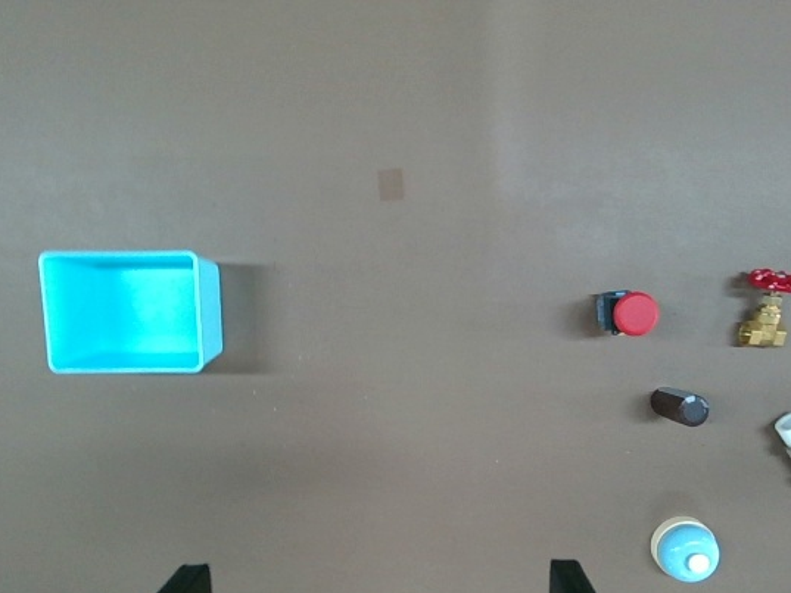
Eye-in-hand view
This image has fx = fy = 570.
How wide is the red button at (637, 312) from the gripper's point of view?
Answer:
Maybe 1.6 in.
